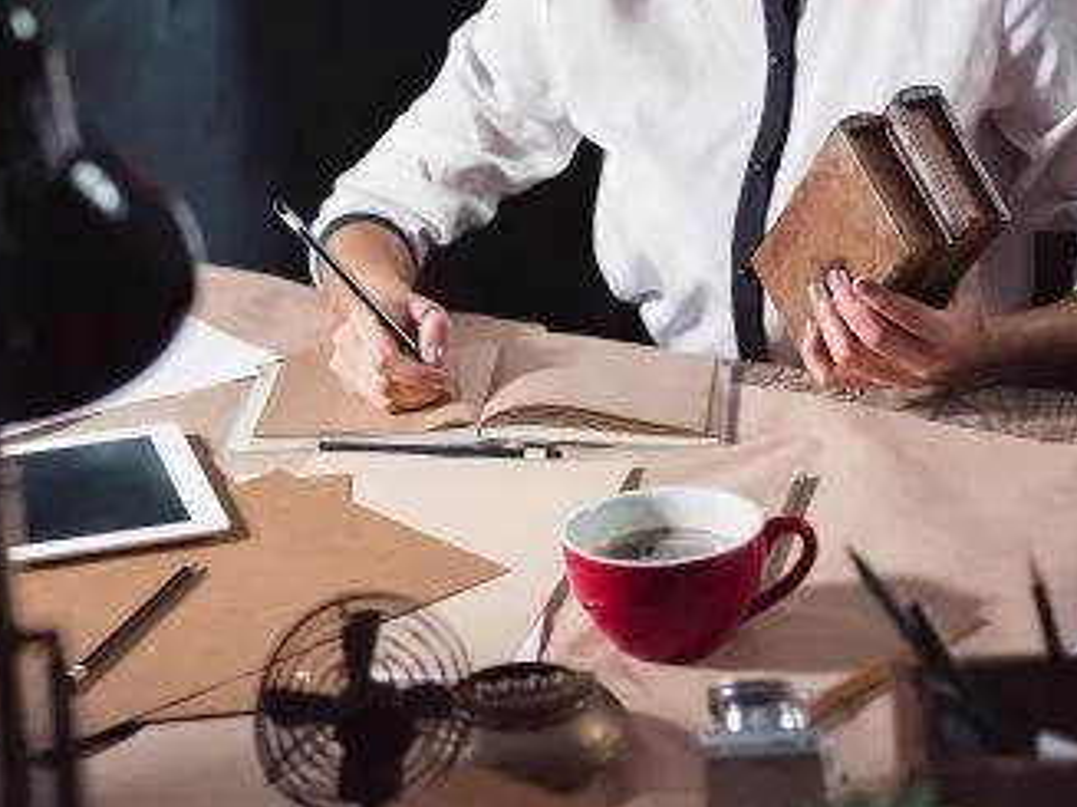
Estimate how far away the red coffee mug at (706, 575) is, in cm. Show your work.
Opposite edges: (561, 559), (818, 559)
Actual span across the view: about 11.6 cm
Span in pixels = 818 - 561 = 257 px
Focal length: about 2620 px
Distance from the camera = focal length * actual span / span in pixels = 2620 * 11.6 / 257 = 118.3 cm
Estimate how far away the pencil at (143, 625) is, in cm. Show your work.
Opposite edges: (73, 685), (201, 565)
Actual span across the view: about 8.4 cm
Span in pixels = sqrt((201 - 73)^2 + (685 - 565)^2) = 175 px
Distance from the camera = focal length * actual span / span in pixels = 2620 * 8.4 / 175 = 125.8 cm
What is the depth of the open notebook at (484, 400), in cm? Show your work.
Opposite edges: (251, 391), (732, 388)
Actual span across the view: about 27.3 cm
Span in pixels = sqrt((732 - 251)^2 + (391 - 388)^2) = 481 px
Distance from the camera = focal length * actual span / span in pixels = 2620 * 27.3 / 481 = 148.7 cm
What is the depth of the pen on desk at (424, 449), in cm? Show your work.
Opposite edges: (317, 449), (559, 449)
Actual span across the view: about 13.3 cm
Span in pixels = 559 - 317 = 242 px
Distance from the camera = focal length * actual span / span in pixels = 2620 * 13.3 / 242 = 144.0 cm
